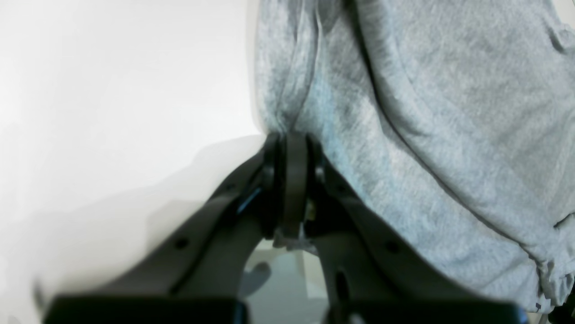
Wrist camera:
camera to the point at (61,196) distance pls 0.090 m
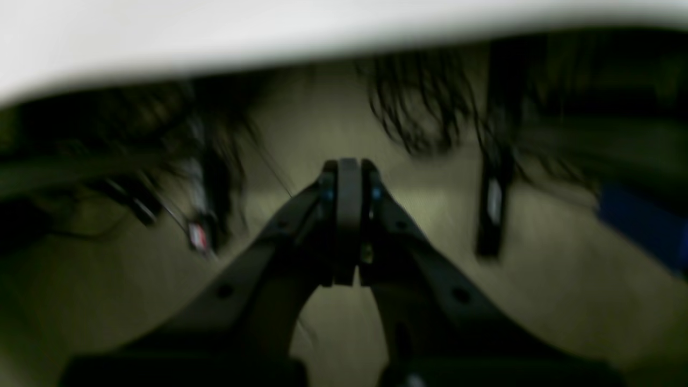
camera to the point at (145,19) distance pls 0.158 m
